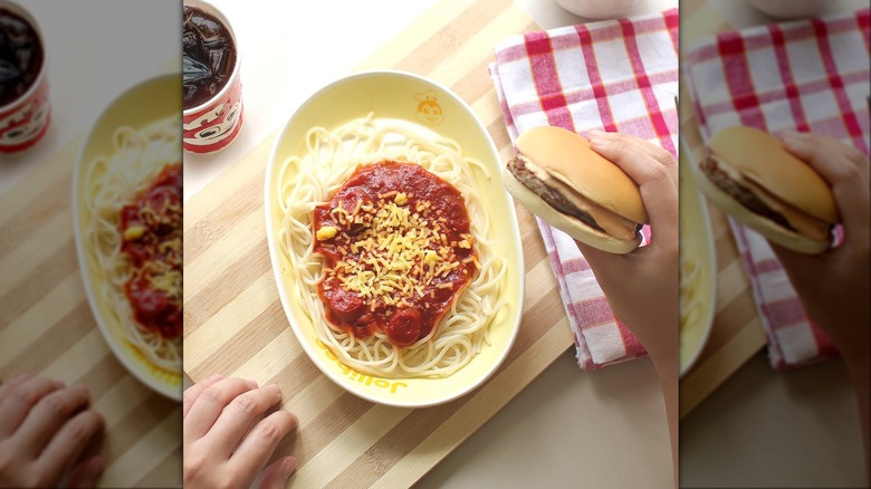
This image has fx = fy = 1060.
The spaghetti at (398,205) less wide than 80 mm? (yes/no)
Answer: no
For a two-finger grasp, how wide is the white oval plate at (496,201) (mm)?
Answer: about 181 mm
Actual length of the burger at (575,189), please. Measure in mm.
Answer: about 100 mm
Where along the depth axis is the red and white checkered cloth at (584,103), counting from the camera (mm)?
Answer: about 785 mm
Looking at this photo, what's the depth of the white oval plate at (496,201) (mm)?
Answer: about 788 mm
How far does the camera sit from the burger at (575,189) (mm)?
Answer: about 671 mm
